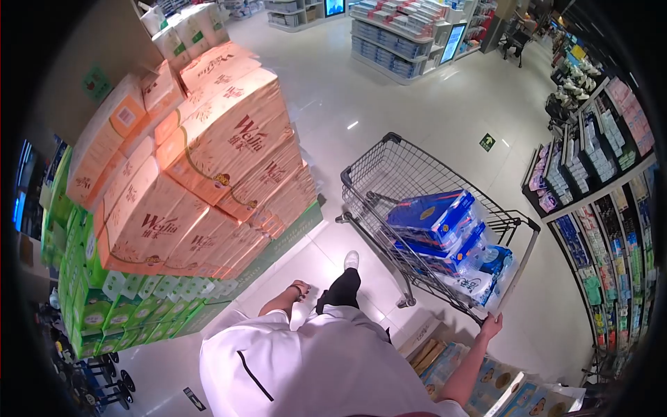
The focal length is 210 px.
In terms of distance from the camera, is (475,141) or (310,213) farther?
(475,141)

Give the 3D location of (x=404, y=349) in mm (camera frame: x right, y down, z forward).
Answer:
(450, 938, 1273)

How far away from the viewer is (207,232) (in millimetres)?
619

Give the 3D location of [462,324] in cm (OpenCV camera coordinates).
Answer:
(101.5, 88.7, 141.0)

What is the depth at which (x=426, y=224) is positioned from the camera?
68.3cm

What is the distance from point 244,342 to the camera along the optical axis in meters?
0.214

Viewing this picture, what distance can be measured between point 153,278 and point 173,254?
0.481ft

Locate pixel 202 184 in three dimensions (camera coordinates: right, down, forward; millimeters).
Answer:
(-357, -85, 463)

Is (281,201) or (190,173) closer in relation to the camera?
(190,173)

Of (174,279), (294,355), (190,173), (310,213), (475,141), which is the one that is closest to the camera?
(294,355)

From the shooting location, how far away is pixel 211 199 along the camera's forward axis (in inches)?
20.86

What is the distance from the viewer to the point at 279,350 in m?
0.233

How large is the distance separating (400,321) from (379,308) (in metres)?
0.205

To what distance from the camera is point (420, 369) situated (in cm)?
98.4

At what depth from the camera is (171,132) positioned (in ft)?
1.159

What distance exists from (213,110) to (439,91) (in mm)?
2505

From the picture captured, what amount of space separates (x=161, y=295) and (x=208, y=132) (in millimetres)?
715

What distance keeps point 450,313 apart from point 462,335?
0.731 ft

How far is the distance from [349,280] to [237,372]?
1.256 meters

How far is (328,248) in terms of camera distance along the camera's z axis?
156.0 centimetres

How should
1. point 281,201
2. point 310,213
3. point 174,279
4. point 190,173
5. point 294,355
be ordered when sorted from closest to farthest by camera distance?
point 294,355
point 190,173
point 174,279
point 281,201
point 310,213

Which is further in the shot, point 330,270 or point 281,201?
point 330,270

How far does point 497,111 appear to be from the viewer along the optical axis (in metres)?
1.795
